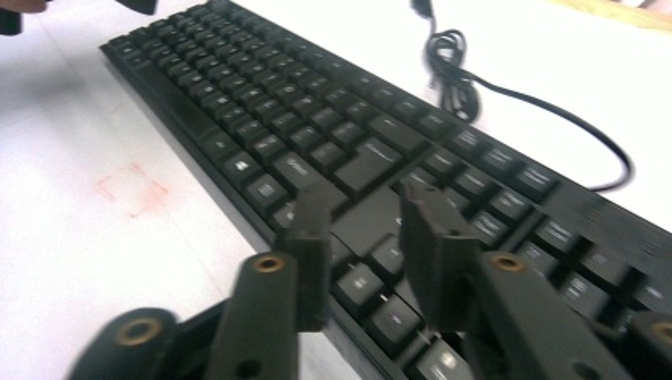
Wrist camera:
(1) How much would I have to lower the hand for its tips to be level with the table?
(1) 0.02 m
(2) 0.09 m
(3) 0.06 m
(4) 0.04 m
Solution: (3)
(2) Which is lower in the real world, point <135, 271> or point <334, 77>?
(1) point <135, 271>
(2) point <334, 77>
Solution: (1)
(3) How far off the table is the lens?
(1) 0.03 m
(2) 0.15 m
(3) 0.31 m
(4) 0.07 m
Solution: (2)
